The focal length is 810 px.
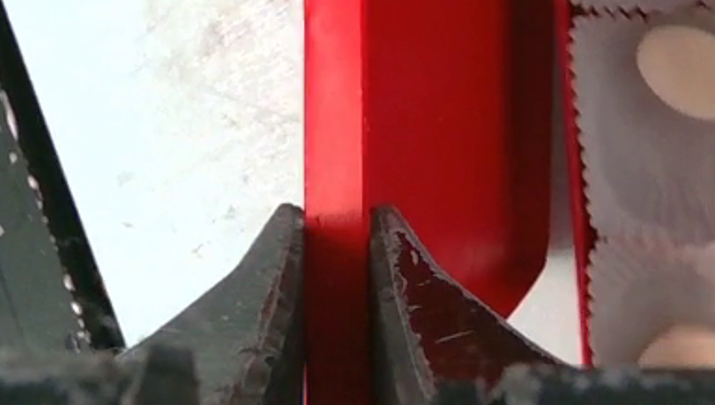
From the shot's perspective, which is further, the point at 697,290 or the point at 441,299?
the point at 697,290

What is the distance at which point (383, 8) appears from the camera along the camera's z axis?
0.475 ft

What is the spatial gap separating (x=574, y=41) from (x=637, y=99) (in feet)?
0.103

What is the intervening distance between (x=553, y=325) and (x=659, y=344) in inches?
1.52

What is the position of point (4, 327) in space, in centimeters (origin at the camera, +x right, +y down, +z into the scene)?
(-18.2, 6.4, 41.7)

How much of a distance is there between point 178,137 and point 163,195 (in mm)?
28

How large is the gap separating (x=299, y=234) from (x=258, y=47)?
23.9cm

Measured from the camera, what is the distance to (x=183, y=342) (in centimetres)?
8.7

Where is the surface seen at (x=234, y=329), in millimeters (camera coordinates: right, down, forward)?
(-14, 14, 91)

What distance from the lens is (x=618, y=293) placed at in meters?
0.303

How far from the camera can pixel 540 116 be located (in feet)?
0.965

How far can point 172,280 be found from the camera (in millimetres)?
380

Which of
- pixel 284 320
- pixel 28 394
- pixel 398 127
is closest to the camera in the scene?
pixel 28 394

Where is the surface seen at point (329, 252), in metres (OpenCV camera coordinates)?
(-0.005, 0.008, 0.135)

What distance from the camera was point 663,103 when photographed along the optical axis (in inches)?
11.45

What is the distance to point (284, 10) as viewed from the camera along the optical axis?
34.6 centimetres

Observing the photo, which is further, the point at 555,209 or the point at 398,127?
the point at 555,209

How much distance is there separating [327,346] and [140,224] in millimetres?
270

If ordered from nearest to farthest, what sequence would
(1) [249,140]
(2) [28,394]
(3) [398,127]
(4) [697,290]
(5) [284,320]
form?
(2) [28,394]
(5) [284,320]
(3) [398,127]
(4) [697,290]
(1) [249,140]

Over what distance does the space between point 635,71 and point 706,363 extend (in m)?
0.106

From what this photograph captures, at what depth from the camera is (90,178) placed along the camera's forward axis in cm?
39.2

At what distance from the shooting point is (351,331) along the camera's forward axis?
13.3cm

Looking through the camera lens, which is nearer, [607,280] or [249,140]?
[607,280]
